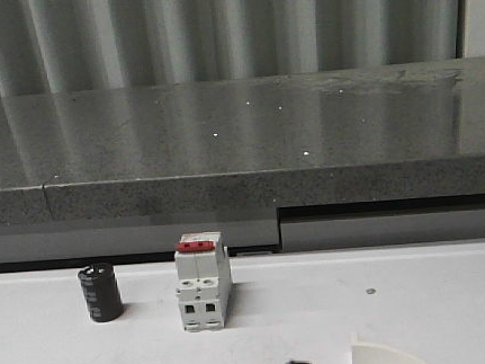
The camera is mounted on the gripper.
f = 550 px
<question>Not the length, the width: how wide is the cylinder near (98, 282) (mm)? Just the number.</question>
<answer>29</answer>
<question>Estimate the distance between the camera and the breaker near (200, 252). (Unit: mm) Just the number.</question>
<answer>462</answer>
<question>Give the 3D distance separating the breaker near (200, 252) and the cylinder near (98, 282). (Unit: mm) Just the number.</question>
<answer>100</answer>
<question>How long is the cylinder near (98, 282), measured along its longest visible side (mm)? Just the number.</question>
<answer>52</answer>
